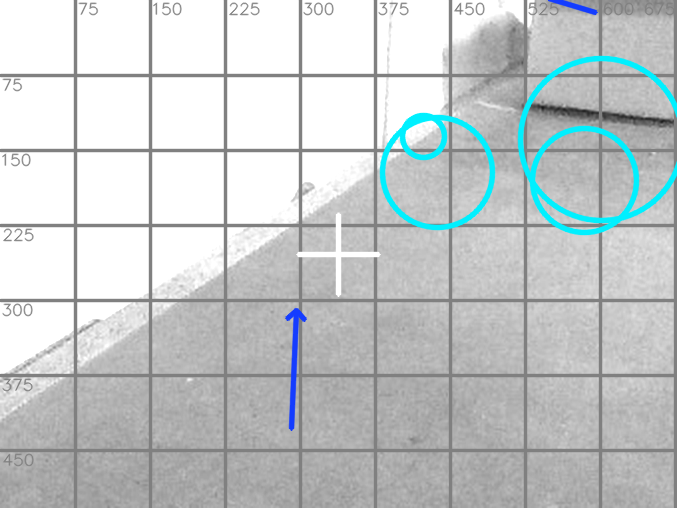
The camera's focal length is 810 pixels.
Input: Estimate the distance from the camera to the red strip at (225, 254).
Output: about 84.2 centimeters
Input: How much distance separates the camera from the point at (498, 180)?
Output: about 107.8 centimeters
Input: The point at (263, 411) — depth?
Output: about 56.3 centimeters
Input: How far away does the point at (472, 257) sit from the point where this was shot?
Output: about 83.3 centimeters
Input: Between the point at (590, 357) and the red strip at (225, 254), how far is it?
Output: about 38.5 centimeters
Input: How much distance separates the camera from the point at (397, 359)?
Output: about 63.6 centimeters
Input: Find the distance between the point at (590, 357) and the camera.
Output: about 64.2 centimeters
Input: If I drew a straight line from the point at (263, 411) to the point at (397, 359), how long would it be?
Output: about 12.7 centimeters
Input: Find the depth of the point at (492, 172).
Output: about 110.6 centimeters
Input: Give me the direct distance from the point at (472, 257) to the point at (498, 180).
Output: about 27.4 centimeters
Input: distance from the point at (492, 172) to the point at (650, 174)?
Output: about 20.6 centimeters
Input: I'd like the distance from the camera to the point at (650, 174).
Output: about 110.0 centimeters
